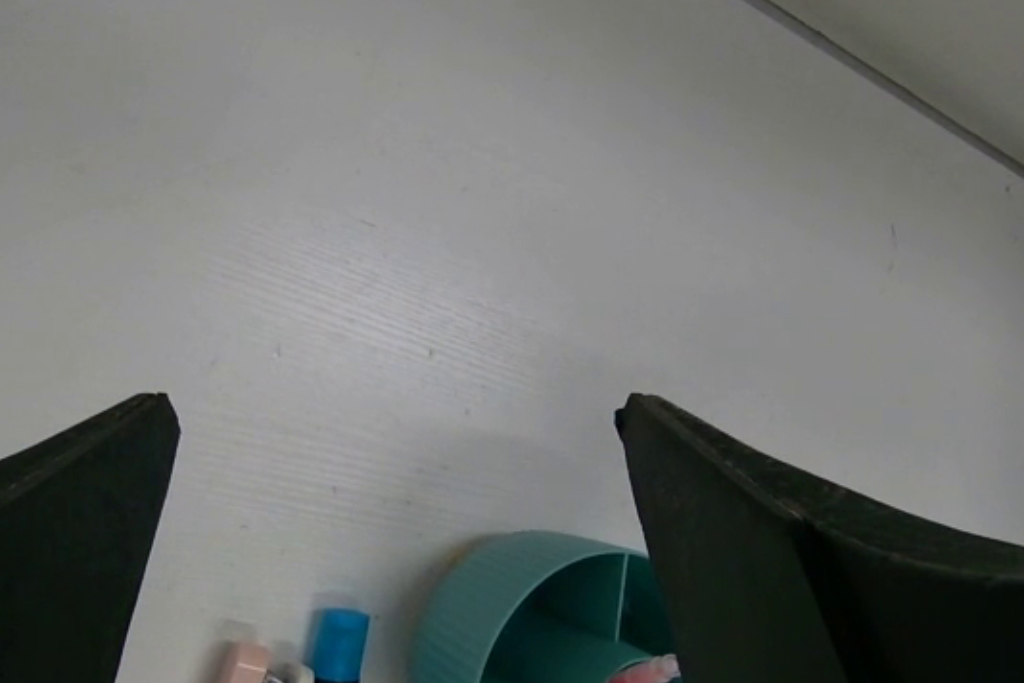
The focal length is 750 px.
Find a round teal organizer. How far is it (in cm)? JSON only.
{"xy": [543, 612], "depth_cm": 40.9}
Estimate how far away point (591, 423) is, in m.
0.476
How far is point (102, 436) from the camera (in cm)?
11.8
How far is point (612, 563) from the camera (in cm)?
37.2
